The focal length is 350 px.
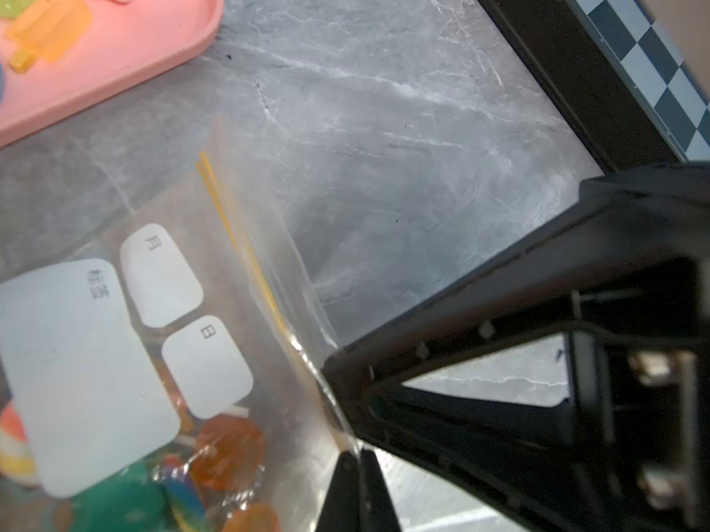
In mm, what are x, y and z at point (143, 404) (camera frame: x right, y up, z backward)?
(-59, -36, -97)

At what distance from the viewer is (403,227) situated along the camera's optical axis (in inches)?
6.73

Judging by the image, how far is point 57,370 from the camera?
9.2cm

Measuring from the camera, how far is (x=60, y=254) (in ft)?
0.38

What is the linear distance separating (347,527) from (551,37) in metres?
0.28

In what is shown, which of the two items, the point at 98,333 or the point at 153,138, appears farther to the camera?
the point at 153,138

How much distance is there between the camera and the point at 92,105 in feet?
0.42

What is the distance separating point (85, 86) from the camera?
0.406 ft

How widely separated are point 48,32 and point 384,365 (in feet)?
0.52

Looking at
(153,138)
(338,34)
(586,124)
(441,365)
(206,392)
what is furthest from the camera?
(586,124)

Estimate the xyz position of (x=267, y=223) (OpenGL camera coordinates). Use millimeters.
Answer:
(-36, 16, -144)

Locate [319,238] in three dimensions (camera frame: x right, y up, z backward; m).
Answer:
(-0.015, 0.011, -0.152)

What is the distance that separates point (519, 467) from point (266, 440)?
0.256ft

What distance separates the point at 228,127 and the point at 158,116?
0.084 ft

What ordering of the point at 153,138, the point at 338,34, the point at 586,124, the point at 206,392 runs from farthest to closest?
the point at 586,124
the point at 338,34
the point at 153,138
the point at 206,392

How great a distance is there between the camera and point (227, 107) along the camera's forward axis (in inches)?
5.96

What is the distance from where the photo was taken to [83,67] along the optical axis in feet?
0.43

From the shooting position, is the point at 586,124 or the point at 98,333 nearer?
the point at 98,333

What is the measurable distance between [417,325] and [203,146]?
0.11 meters

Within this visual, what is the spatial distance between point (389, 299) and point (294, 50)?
123 millimetres

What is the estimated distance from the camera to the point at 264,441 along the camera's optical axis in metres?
0.12

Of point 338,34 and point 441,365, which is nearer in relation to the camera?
point 441,365

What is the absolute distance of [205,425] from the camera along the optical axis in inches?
4.13
